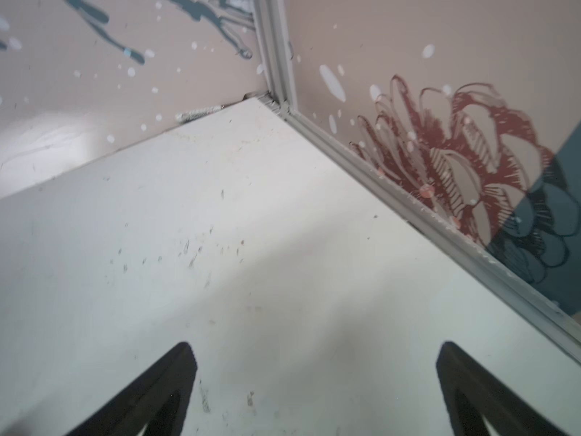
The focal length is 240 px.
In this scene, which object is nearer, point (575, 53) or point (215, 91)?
point (575, 53)

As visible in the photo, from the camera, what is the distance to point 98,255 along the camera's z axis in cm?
27.9

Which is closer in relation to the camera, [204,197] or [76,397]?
[76,397]

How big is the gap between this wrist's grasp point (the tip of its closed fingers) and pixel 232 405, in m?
0.117

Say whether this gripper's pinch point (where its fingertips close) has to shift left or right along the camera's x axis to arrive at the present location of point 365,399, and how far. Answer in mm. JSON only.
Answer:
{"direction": "right", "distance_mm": 41}

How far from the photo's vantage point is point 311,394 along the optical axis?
0.169 metres

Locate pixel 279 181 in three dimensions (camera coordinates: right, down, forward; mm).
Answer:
(-12, -43, 307)

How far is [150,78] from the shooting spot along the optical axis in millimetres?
423

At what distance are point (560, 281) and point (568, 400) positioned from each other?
0.359 feet

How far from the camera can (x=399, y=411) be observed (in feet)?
0.506

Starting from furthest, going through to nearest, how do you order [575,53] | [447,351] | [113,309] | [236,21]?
[236,21], [113,309], [575,53], [447,351]

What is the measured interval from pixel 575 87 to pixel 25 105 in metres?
0.600

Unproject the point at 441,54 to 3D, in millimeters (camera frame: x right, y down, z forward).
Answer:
(137, -138, 207)

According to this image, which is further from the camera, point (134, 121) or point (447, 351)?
point (134, 121)

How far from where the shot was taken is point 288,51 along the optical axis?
42.8cm

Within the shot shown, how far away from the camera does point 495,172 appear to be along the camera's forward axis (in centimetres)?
21.1

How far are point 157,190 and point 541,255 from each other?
0.427m

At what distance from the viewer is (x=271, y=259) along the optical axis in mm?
241

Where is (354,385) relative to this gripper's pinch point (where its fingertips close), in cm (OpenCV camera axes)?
(3.5, 5.9, 7.2)

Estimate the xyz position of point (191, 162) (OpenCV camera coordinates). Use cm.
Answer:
(-13.6, -7.2, 35.6)

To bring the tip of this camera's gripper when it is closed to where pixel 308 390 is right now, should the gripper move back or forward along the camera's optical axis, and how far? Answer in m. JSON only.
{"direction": "forward", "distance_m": 0.076}

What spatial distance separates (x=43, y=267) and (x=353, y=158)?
1.294 ft

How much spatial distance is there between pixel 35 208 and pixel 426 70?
1.590 ft

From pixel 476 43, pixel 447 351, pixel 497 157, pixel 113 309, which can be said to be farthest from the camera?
pixel 113 309

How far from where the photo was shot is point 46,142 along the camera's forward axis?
40.0 centimetres

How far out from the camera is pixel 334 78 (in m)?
0.354

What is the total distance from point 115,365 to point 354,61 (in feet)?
1.236
